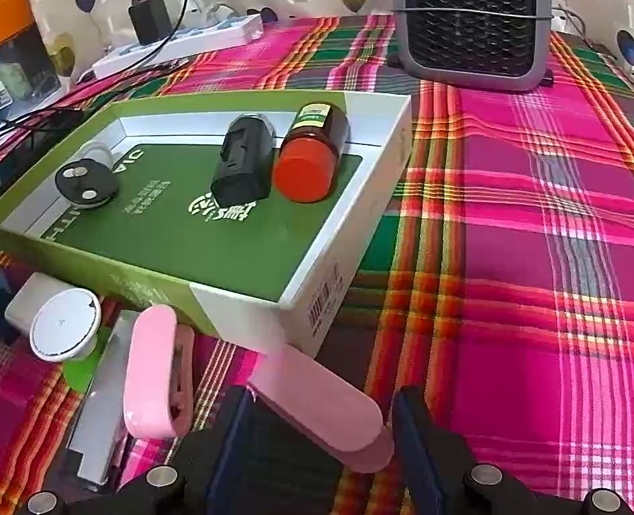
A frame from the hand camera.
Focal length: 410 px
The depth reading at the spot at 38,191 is 24.8 centimetres.
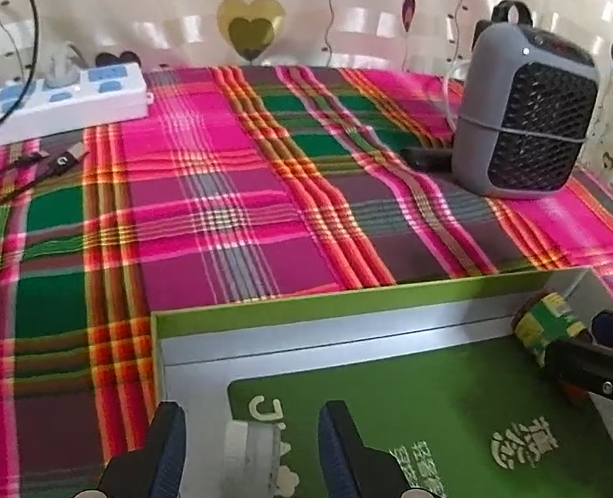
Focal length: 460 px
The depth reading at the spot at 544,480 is 16.6 centimetres.
